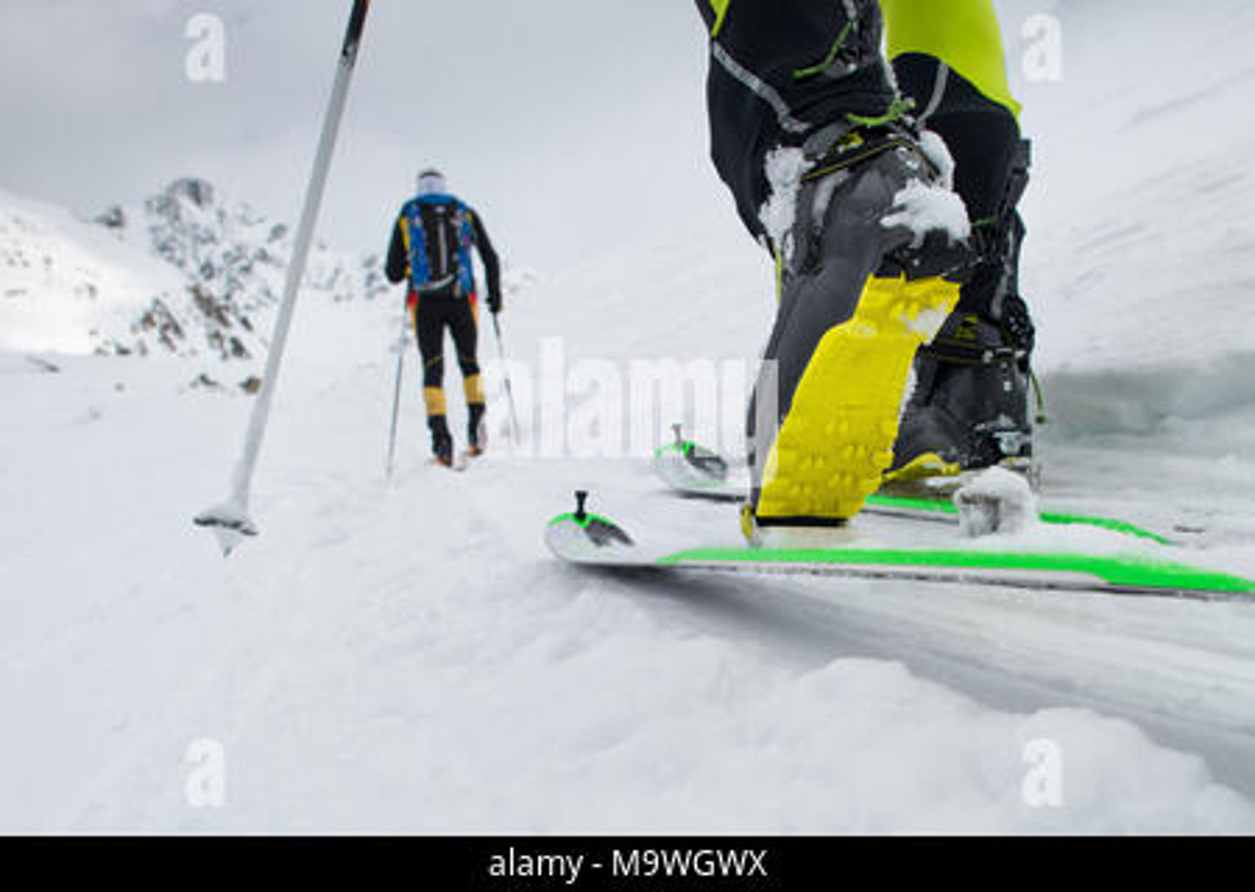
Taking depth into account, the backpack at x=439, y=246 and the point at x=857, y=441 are 3.8 m apart.
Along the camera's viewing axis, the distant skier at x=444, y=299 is 5.0 m out.
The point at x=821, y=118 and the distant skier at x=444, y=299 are 3.6 m apart.
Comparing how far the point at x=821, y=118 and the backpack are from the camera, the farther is the backpack.
